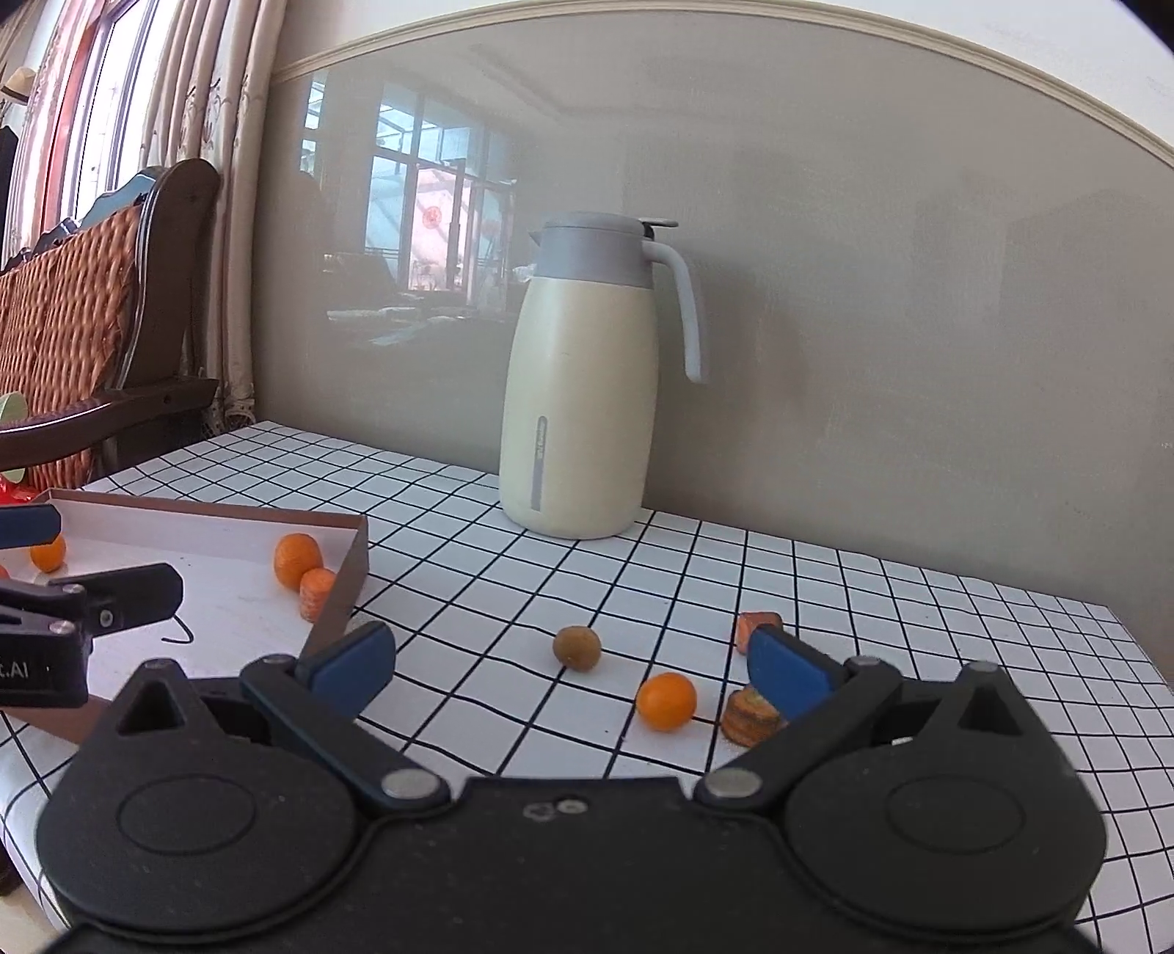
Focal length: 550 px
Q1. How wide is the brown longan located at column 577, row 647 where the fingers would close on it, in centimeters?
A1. 2.8 cm

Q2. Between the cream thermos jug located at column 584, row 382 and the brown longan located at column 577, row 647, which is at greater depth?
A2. The cream thermos jug is further.

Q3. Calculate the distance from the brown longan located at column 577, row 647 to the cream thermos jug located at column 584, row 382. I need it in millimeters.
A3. It comes to 212 mm.

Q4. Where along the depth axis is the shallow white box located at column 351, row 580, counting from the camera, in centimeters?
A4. 33.0 cm from the camera.

